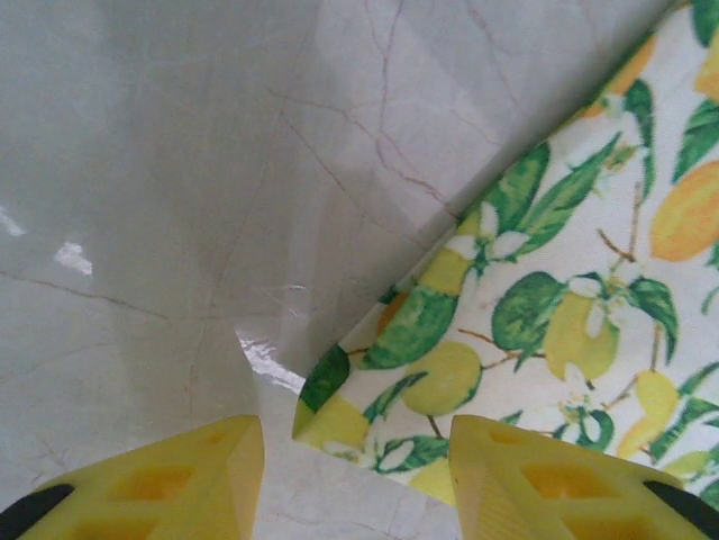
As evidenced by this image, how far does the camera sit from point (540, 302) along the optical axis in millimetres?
98

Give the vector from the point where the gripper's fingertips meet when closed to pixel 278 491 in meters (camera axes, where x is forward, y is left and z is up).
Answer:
(0.014, 0.019, -0.018)

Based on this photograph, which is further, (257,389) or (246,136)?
(257,389)

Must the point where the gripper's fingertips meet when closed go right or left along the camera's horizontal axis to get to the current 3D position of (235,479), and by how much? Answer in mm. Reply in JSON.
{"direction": "left", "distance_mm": 20}

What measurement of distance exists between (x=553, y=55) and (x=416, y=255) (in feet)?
0.14

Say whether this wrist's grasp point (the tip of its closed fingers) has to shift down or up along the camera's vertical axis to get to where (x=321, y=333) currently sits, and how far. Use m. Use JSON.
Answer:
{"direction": "up", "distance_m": 0.023}

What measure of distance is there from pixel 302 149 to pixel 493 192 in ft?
0.12

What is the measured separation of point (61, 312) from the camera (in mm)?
74

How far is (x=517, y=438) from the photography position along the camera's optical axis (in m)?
0.08

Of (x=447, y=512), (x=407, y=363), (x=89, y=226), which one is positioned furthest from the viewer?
(x=447, y=512)

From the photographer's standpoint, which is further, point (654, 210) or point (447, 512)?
point (447, 512)

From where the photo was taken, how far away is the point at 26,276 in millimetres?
70

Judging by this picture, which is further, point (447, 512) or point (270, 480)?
point (447, 512)

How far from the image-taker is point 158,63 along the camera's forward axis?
62mm

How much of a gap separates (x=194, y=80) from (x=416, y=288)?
0.05 m

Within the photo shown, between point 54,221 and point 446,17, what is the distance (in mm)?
69

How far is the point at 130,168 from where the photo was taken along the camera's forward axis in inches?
2.64

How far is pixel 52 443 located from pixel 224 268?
0.05 metres

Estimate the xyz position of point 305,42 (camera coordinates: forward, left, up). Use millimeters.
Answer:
(66, 7, 34)

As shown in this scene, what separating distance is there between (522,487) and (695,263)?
8.1 cm

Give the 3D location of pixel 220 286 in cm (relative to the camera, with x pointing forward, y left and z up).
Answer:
(8.0, 2.4, -0.3)

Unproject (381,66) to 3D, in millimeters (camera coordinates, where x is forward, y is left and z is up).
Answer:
(70, -5, 33)

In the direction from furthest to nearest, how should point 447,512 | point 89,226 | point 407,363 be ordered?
1. point 447,512
2. point 407,363
3. point 89,226

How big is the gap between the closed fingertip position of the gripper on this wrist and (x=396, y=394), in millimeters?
12

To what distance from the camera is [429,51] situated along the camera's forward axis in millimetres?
71

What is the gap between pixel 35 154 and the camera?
6.3 cm

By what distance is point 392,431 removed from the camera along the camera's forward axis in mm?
98
